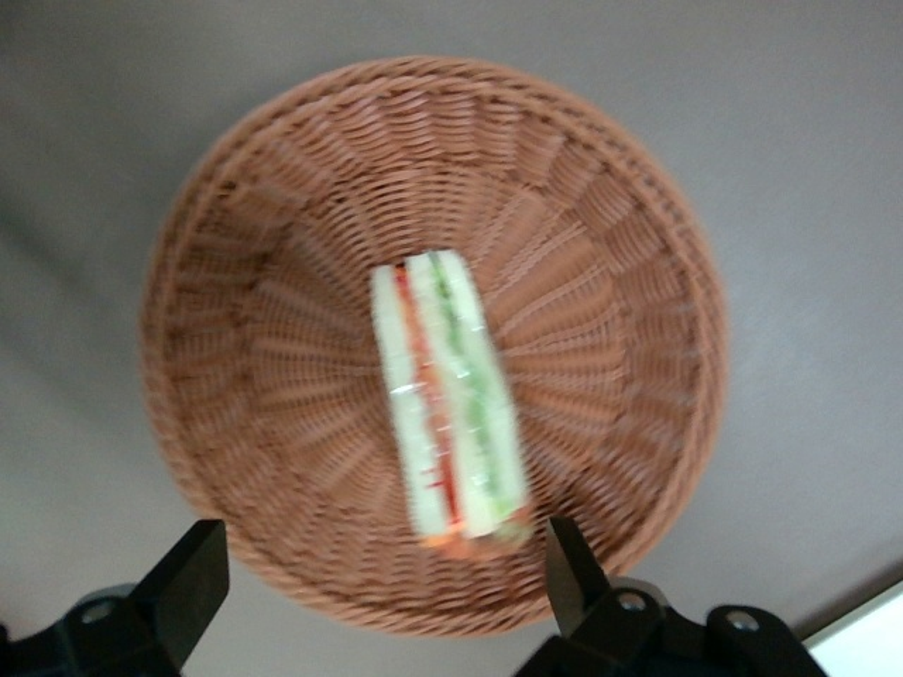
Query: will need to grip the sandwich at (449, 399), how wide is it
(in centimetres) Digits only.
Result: 5.2
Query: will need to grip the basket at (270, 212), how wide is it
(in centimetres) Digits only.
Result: 28.8
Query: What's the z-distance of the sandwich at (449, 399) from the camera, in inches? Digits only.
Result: 8.7
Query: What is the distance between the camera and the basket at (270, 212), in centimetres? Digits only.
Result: 28.7
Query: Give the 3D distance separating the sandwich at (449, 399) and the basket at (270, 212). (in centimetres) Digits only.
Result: 14.7
